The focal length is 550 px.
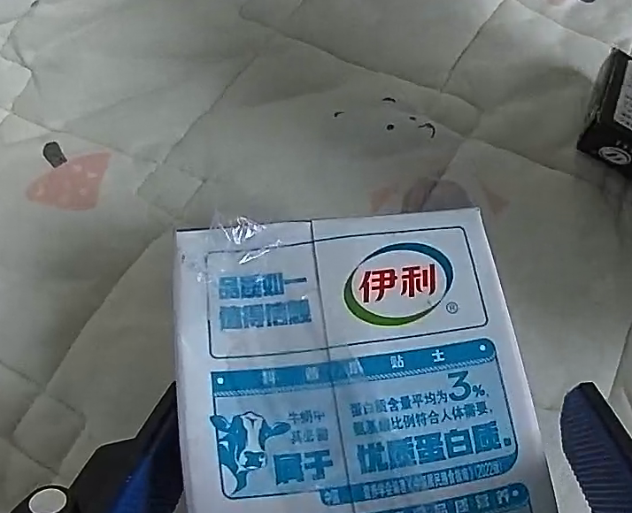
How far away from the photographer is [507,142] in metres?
0.17

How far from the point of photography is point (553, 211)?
161 mm

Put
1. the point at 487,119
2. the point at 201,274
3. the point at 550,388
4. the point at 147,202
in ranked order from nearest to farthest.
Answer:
the point at 201,274 → the point at 550,388 → the point at 147,202 → the point at 487,119

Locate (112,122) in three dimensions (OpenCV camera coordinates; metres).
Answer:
(-0.067, -0.043, 0.166)

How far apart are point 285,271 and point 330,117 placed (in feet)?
0.27

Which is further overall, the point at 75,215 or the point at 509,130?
the point at 509,130

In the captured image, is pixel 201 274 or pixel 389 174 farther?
pixel 389 174

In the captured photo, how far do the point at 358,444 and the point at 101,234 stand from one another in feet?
0.33

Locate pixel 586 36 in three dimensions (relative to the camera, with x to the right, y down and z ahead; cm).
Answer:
(11.2, -9.4, 19.7)

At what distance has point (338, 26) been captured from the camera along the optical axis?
0.18 metres

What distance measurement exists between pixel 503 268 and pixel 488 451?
2.92 inches

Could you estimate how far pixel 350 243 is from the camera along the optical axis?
105mm

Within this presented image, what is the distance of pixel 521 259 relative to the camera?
0.15 metres

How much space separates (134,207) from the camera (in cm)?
15.4

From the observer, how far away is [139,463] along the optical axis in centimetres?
8.5

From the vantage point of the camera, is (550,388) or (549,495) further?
(550,388)

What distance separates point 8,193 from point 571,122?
7.62 inches

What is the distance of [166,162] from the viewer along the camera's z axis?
162mm

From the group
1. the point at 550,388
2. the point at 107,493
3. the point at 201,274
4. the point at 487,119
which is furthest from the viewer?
the point at 487,119

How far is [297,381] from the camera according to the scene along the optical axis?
9.4 cm

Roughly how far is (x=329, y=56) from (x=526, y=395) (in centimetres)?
13.4

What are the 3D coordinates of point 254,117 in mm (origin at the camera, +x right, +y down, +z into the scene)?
(-20, -44, 170)

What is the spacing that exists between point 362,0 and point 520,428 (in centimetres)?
15.8
